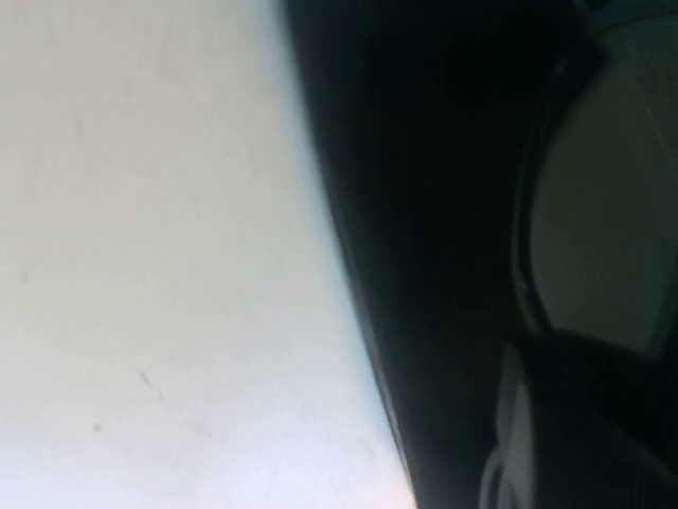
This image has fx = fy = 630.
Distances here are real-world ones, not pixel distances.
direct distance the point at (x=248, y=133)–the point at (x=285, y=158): 1.3 cm
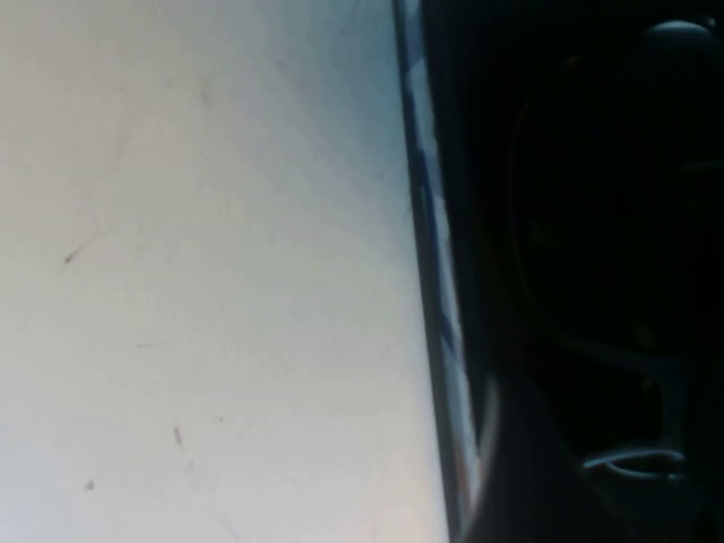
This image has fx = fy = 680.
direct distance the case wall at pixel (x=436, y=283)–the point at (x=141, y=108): 7.3 cm
